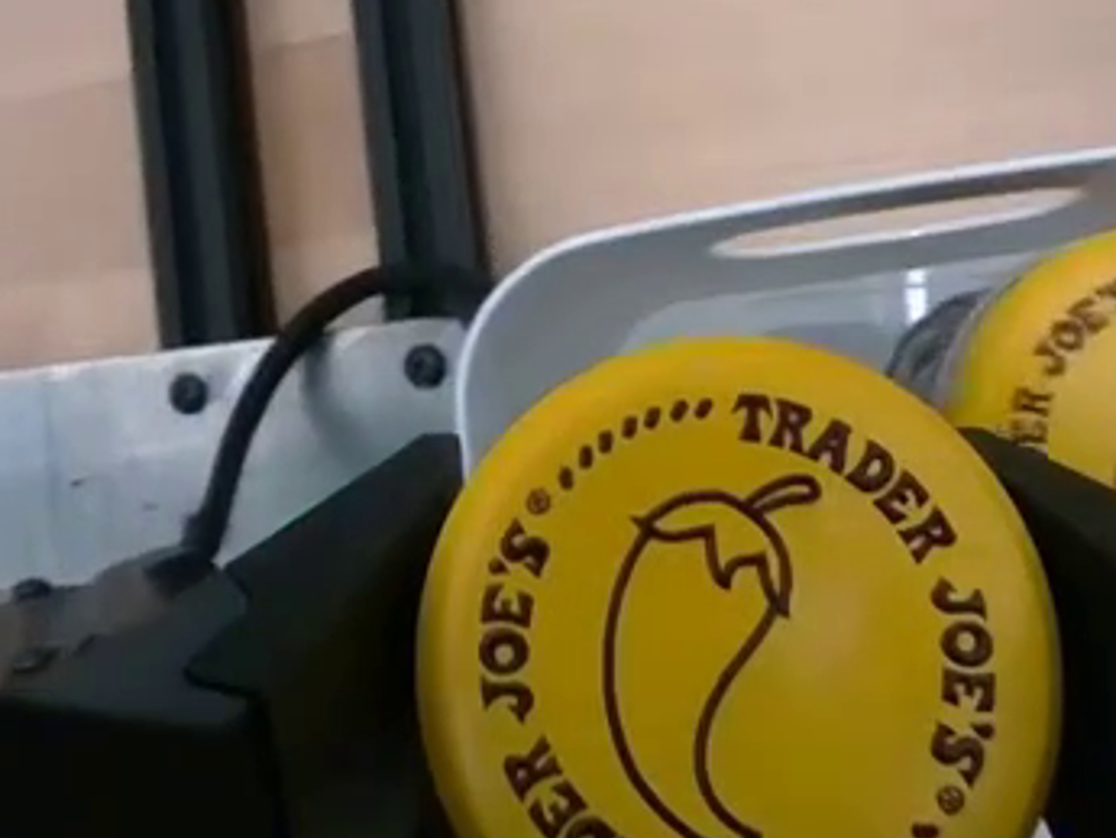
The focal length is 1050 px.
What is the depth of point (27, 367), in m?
0.26
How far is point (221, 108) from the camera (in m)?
0.24
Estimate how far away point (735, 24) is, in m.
0.23
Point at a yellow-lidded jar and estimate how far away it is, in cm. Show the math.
Location: (735, 632)
Edges: (425, 606), (1049, 606)
Span in pixels = 1049 - 425 = 624 px
Real span ≈ 4.5 cm
Depth = focal length · real span / span in pixels = 1050 · 4.5 / 624 = 7.6 cm
